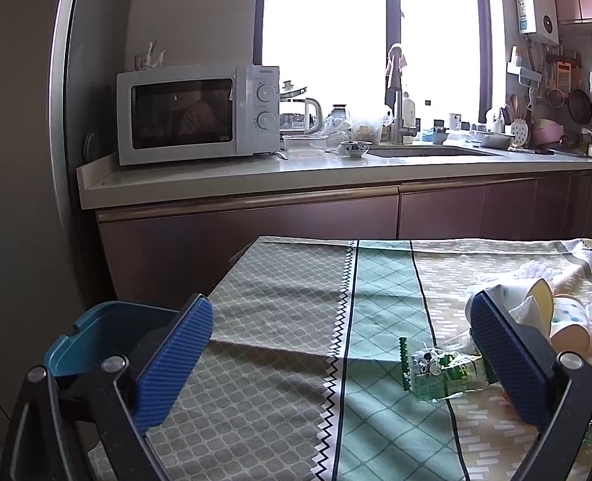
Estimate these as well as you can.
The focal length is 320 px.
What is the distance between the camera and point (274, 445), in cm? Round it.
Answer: 18cm
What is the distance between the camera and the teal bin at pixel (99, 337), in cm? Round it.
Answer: 40cm
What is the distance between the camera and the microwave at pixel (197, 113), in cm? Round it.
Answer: 74cm
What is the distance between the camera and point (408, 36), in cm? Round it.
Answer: 129cm
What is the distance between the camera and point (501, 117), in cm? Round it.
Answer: 144cm
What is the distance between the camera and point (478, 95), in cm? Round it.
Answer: 154cm
